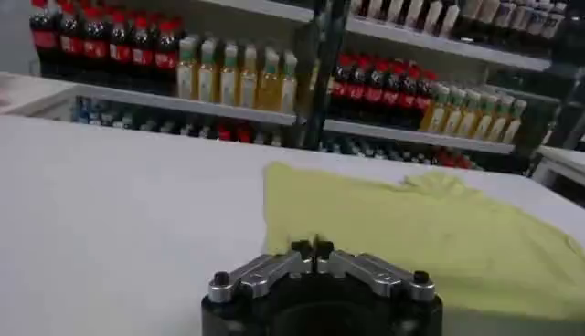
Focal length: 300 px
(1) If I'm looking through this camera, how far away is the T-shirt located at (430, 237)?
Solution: 17.4 inches
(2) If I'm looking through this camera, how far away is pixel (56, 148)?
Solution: 18.3 inches
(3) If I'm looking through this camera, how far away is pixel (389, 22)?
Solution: 42.8 inches
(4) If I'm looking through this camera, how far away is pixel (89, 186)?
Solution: 15.5 inches
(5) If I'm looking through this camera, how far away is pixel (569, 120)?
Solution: 81.7 inches
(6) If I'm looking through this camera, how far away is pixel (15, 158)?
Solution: 16.6 inches
